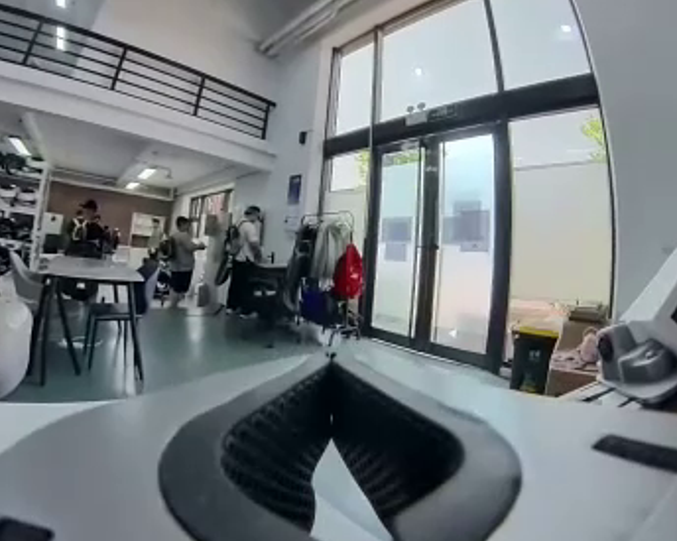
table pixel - (85, 272)
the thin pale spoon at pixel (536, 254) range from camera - not found
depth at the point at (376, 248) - 3.6 m
